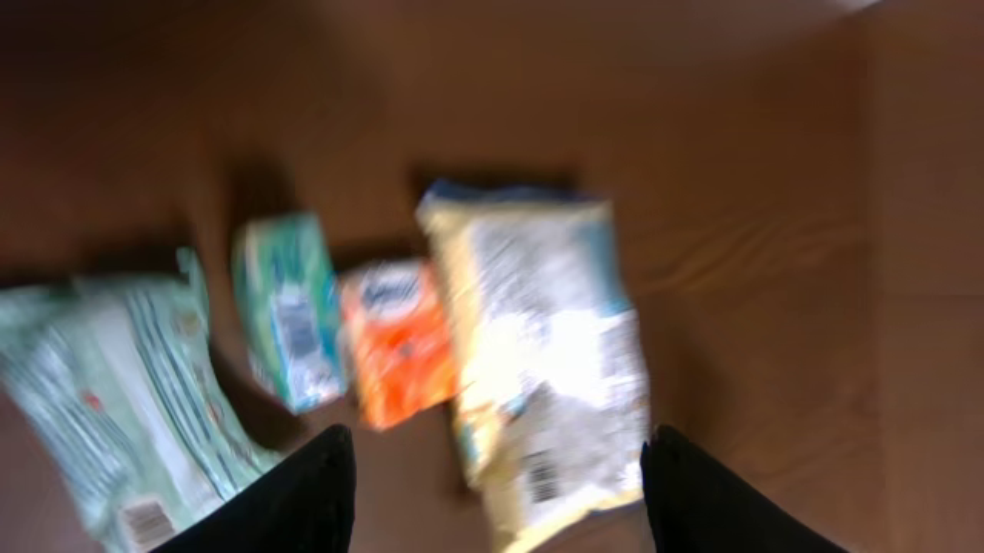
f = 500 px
- left or right the orange packet at pixel <391, 300>: left
- the green packet at pixel <282, 263> side relative to gripper (left/right): left
- camera range to the orange packet at pixel <391, 300> (metres): 0.245
- the green packet at pixel <282, 263> depth (from camera) (metres): 0.193
